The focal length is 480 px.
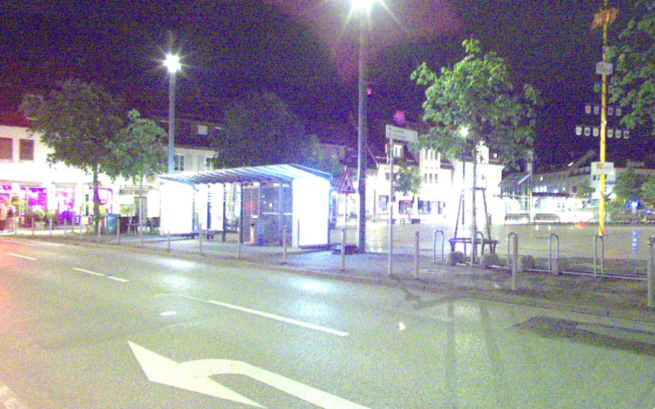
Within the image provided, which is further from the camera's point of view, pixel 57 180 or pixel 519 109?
pixel 57 180

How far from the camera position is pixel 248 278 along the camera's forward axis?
33.9ft

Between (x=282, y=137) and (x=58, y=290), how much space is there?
1026 inches

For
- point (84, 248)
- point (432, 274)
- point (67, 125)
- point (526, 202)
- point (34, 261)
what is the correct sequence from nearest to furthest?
1. point (432, 274)
2. point (34, 261)
3. point (84, 248)
4. point (67, 125)
5. point (526, 202)

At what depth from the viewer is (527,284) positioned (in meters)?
8.23

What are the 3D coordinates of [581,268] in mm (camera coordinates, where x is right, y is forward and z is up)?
(5622, 10184, -1368)

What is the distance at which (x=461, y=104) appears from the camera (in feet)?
37.3

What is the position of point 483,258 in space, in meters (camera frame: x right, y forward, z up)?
(3.67, 11.07, -1.25)

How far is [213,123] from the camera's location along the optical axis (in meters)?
43.5

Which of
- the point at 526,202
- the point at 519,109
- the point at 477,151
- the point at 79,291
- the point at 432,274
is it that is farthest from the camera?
the point at 526,202

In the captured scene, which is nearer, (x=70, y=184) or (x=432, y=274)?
(x=432, y=274)

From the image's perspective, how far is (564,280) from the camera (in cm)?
866

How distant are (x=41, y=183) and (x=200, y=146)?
38.4ft

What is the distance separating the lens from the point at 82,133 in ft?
87.1

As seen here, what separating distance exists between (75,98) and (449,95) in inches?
925

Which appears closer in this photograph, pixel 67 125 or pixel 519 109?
pixel 519 109

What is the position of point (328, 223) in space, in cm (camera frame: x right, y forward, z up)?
(6, 1530, -57)

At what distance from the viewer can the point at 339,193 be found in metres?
13.7

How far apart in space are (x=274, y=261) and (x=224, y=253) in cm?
319

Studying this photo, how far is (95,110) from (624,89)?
26750 mm

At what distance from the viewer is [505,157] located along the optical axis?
12.3 m

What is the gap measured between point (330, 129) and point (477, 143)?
43.3m

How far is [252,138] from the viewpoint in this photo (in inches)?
1290
